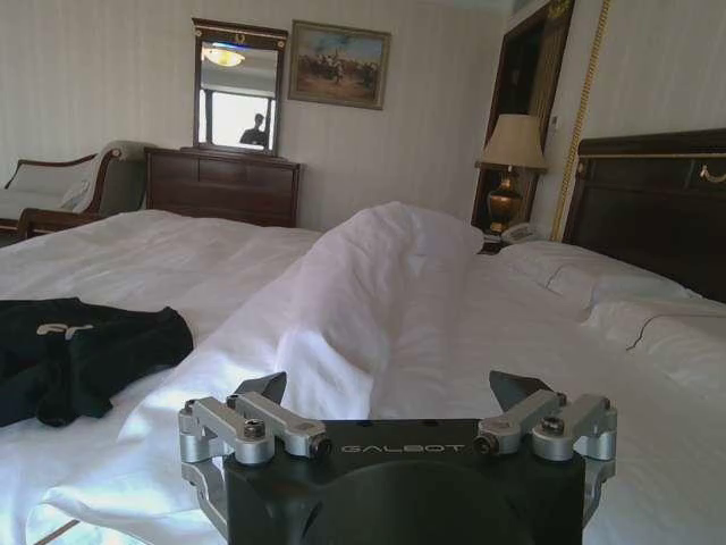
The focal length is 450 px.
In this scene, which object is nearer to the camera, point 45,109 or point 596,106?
point 596,106

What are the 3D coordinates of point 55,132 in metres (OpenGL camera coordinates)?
(-2.560, 1.206, -3.664)

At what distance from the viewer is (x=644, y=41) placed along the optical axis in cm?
193.4

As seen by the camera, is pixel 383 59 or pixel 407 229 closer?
pixel 407 229

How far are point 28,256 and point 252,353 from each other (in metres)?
0.996

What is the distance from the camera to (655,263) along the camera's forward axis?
170.6 centimetres

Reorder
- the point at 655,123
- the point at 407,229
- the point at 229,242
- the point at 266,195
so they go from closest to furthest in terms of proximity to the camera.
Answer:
the point at 407,229, the point at 229,242, the point at 655,123, the point at 266,195

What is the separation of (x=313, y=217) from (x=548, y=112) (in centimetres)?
207.0

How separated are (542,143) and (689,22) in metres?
1.097

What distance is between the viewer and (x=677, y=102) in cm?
170.4

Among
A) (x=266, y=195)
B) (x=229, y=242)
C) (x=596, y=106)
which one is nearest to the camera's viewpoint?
(x=229, y=242)

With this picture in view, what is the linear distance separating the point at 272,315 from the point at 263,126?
356.3cm

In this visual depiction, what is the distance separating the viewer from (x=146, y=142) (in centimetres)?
373.2

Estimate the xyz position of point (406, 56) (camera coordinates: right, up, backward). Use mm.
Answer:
(346, 1836, -3682)

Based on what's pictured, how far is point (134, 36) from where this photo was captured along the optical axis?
351.4 cm

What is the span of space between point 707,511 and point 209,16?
4.127 meters

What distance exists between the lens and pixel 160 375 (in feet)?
2.189

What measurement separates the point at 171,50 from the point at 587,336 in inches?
148.00

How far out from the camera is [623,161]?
1936 millimetres

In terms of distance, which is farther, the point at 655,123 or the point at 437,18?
the point at 437,18

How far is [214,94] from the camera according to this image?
3635 mm

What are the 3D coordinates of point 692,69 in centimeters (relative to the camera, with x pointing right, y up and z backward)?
(121.8, 77.5, -165.0)

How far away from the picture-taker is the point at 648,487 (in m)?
0.598
